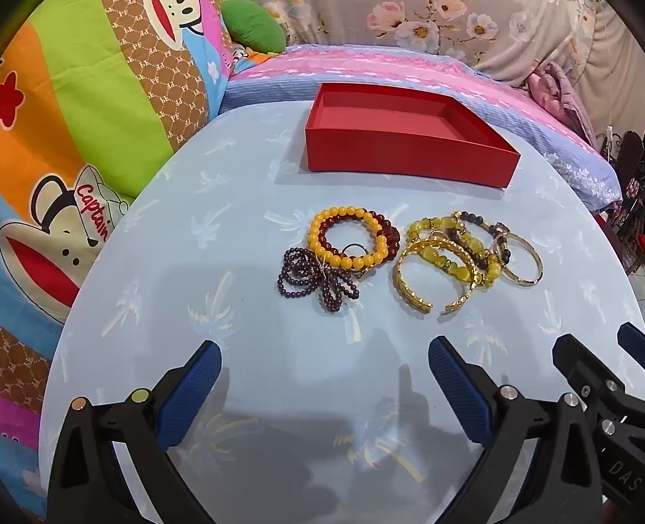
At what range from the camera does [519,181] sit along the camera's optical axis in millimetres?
263

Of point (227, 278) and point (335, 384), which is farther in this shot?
point (227, 278)

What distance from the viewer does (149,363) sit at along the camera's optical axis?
5.24 inches

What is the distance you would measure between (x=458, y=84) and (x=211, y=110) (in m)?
0.668

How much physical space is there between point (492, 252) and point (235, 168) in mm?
280

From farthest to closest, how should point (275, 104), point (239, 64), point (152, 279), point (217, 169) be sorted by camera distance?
point (239, 64), point (275, 104), point (217, 169), point (152, 279)

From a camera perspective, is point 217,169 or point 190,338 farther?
point 217,169

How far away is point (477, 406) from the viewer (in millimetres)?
64

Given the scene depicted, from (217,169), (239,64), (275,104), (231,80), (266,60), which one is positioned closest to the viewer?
(217,169)

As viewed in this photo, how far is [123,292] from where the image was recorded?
167 millimetres

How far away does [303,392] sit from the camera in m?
0.128

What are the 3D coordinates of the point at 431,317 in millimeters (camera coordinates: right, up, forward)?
(71, -36, 155)

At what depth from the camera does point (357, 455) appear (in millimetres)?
105

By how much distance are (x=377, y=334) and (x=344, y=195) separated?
135 mm

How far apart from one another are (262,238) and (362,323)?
0.103m

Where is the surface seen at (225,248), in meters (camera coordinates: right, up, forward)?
(-0.077, 0.011, 0.195)

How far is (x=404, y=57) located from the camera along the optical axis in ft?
2.609

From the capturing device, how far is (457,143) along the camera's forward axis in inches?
8.41

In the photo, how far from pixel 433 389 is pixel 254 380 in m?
0.103

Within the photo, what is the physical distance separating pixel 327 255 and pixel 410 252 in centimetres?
6.5

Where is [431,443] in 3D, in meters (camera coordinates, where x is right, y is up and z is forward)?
(0.060, -0.098, 0.105)

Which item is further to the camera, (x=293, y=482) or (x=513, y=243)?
(x=513, y=243)

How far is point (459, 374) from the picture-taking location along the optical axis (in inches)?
3.14
